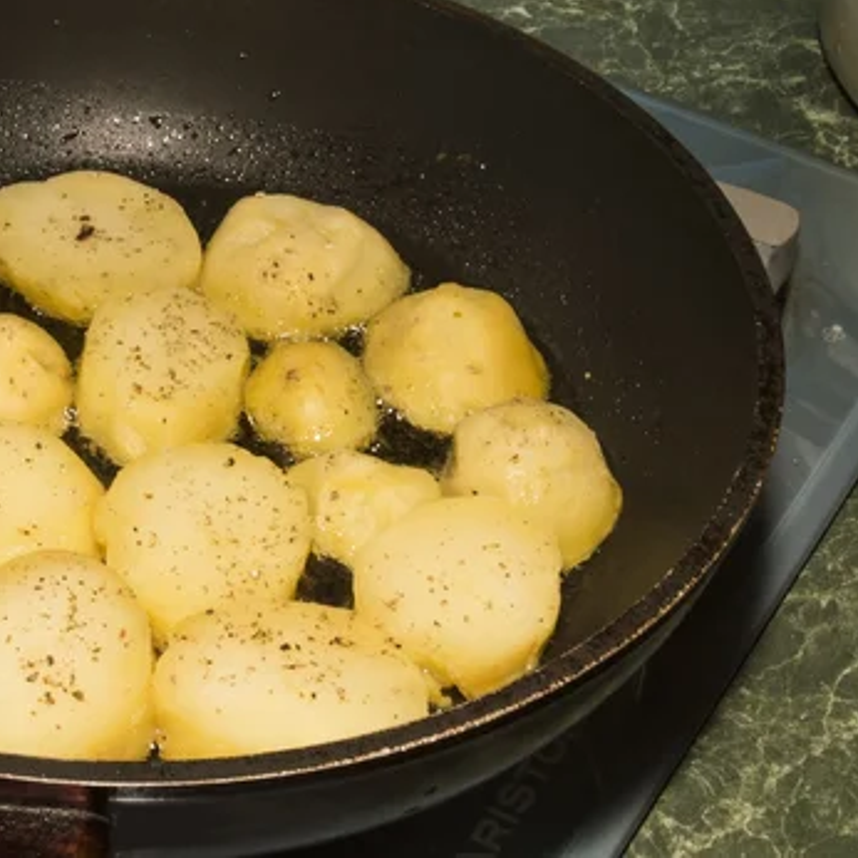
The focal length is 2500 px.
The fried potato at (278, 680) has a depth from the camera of fifty-one centimetres.
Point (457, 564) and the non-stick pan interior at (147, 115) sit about twenty centimetres from each other.
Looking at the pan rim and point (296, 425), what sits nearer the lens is the pan rim.
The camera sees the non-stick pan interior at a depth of sixty-nine centimetres.
